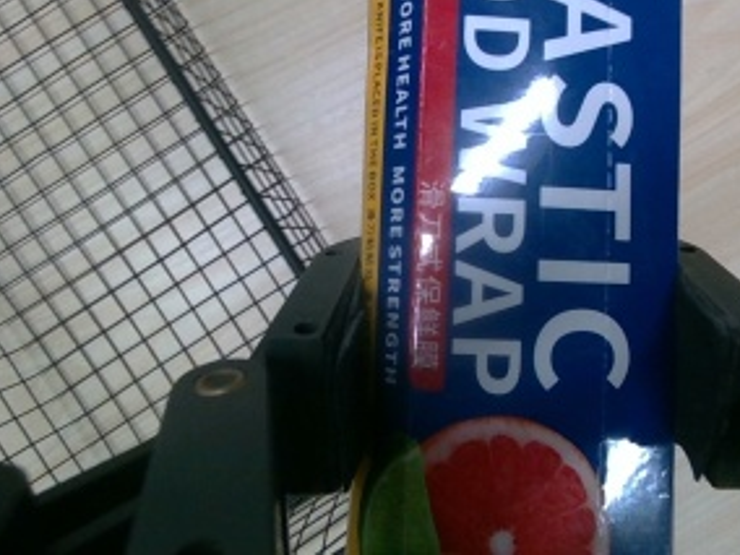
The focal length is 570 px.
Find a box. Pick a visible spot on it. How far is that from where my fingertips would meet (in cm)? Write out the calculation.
Where the fingertips would meet: at (499, 280), depth ~ 11.4 cm
Box: at (522, 173), depth ~ 8.2 cm
Forward = object depth - fingertip depth = 8.2 - 11.4 = -3.2 cm
Right of the fingertips ~ 0.1 cm
Down from the fingertips ~ -1.7 cm
Total distance = sqrt(forward**2 + right**2 + down**2) = sqrt((-3.2)**2 + 0.1**2 + (-1.7)**2) = 3.6 cm
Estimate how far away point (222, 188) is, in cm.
24.9
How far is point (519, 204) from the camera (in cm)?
8.1
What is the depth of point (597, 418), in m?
0.081
